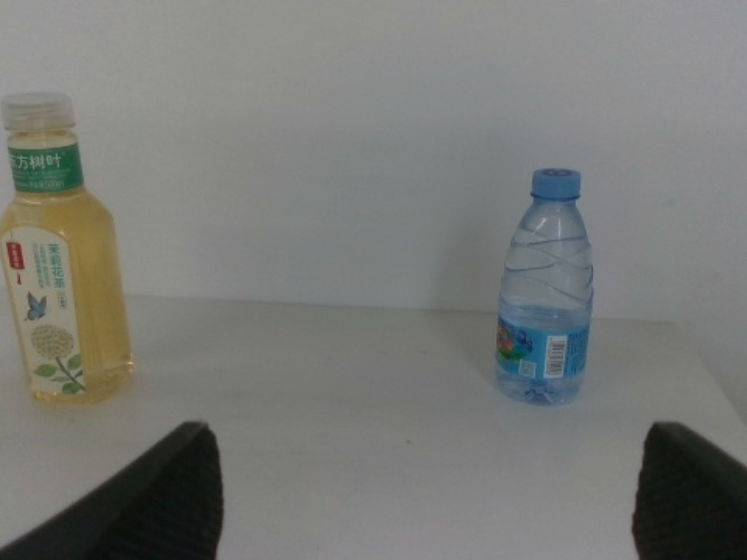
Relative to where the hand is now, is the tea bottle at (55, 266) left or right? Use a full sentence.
With the gripper as reference, the tea bottle at (55, 266) sits to the left.
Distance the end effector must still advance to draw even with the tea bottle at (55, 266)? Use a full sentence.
Along the tool axis, the tea bottle at (55, 266) sits beyond the tool tip by 320mm.
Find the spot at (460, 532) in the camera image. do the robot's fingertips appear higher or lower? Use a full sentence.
The robot's fingertips are higher in the camera image.
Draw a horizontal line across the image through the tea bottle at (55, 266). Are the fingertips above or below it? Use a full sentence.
In the image, the fingertips are below the tea bottle at (55, 266).
